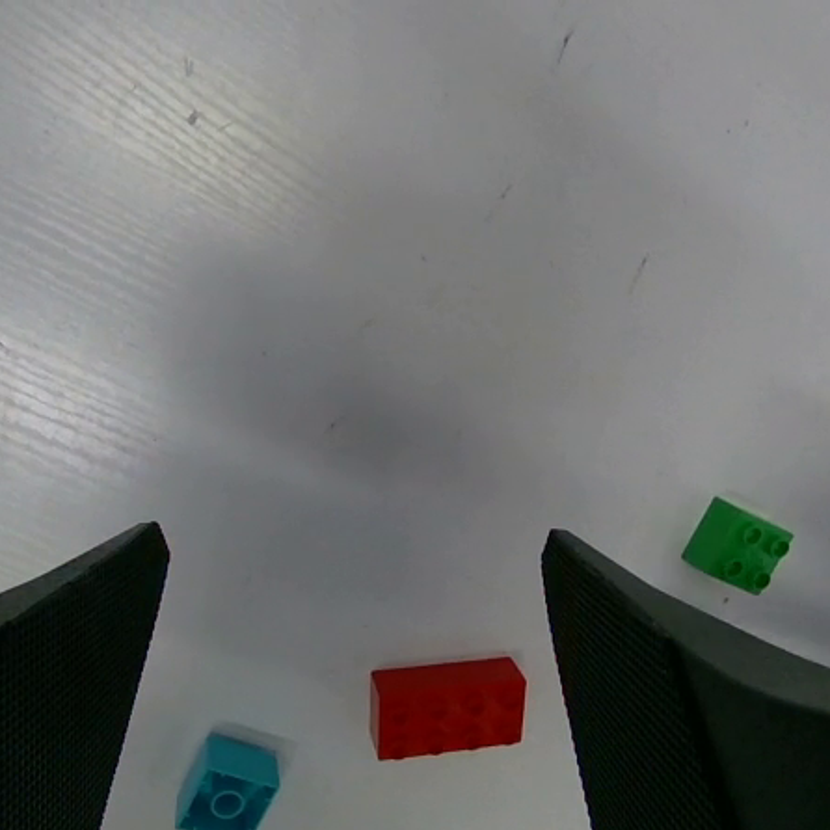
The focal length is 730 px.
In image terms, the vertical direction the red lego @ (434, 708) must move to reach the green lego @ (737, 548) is up.
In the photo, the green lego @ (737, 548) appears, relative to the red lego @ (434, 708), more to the right.
